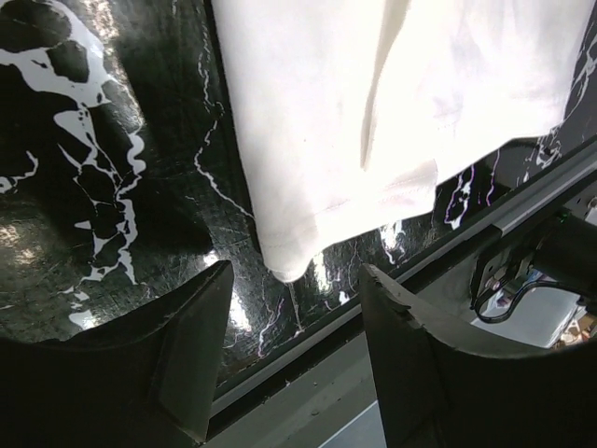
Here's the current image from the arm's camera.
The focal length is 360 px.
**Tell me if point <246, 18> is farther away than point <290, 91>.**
No.

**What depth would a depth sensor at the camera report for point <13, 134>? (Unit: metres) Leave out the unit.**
0.098

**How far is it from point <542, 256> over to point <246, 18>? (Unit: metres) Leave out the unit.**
0.355

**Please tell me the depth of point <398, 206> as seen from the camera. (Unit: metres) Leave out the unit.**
0.193

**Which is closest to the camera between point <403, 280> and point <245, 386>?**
point <245, 386>

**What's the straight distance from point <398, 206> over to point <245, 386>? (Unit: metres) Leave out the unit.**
0.142

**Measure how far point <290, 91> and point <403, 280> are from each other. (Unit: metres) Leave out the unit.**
0.182

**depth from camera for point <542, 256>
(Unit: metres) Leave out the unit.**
0.346

